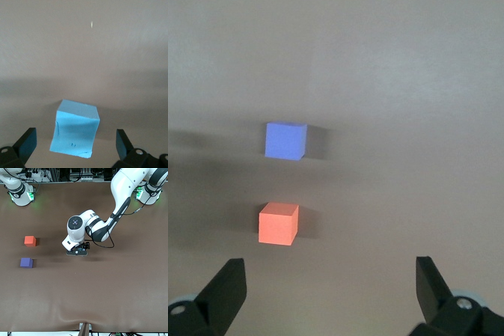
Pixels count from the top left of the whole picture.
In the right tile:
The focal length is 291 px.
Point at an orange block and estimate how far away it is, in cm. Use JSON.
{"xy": [279, 222], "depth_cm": 53.9}
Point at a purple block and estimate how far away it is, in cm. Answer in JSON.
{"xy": [286, 141], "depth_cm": 50.3}
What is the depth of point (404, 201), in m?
0.583
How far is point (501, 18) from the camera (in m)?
0.502
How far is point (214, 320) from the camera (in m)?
0.116
